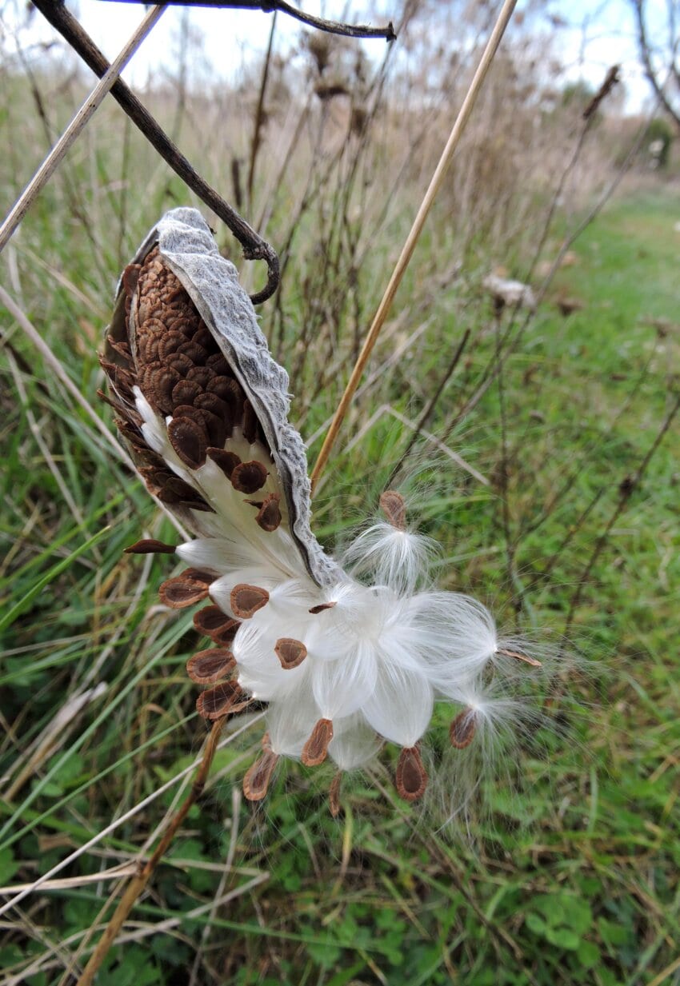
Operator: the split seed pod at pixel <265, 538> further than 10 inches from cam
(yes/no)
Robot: No
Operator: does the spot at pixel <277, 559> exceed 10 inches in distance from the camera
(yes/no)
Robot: No
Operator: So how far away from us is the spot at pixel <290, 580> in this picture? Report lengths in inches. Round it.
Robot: 6
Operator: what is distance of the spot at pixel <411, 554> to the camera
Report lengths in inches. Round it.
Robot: 7
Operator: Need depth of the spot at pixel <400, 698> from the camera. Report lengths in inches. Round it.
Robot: 6
